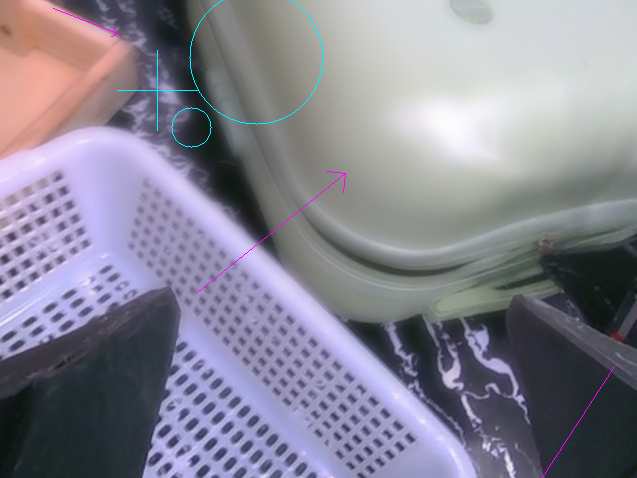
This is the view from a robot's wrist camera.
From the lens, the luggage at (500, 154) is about 32.1 cm away.
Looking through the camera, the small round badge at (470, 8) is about 35.9 cm away.
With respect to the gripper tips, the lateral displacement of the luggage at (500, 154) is 8.3 cm right.
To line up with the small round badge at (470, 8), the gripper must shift right.
